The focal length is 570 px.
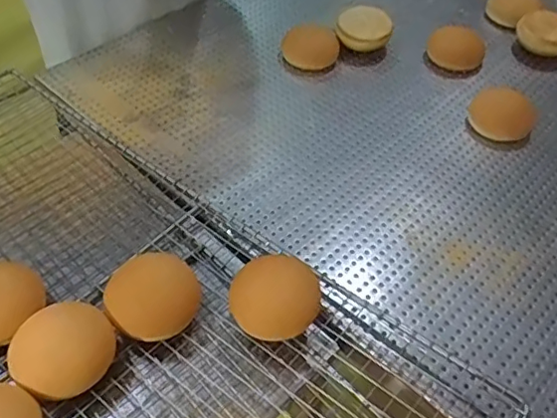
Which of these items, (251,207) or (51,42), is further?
(51,42)

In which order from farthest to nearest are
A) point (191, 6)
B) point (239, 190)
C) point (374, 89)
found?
1. point (191, 6)
2. point (374, 89)
3. point (239, 190)

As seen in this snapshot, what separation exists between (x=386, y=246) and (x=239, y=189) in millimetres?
213

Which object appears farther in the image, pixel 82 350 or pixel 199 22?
pixel 199 22

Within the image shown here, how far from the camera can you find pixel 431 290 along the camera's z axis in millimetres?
687

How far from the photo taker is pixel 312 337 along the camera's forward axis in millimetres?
614

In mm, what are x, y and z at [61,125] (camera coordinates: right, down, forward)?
(-323, -124, 846)

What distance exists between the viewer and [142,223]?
72.7 cm

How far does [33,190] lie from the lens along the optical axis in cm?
76.0

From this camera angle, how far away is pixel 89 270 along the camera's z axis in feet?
2.216

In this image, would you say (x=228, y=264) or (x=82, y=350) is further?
(x=228, y=264)

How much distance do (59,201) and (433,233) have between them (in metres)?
0.492

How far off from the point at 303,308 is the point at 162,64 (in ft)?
1.810

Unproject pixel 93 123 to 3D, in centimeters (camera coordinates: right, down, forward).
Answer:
(-27.6, -12.7, 85.0)

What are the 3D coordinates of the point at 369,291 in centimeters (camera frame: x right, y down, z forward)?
(10.9, 9.8, 68.0)

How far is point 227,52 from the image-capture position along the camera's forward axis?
1.014 meters

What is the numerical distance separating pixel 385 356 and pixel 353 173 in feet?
1.008

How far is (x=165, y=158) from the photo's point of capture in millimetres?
803

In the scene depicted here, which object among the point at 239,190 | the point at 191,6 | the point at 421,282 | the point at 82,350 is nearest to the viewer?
the point at 82,350

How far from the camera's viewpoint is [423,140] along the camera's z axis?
881mm

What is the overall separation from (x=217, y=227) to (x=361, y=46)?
1.595ft

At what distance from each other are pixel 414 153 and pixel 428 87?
0.188 meters

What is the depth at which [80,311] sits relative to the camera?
0.574m
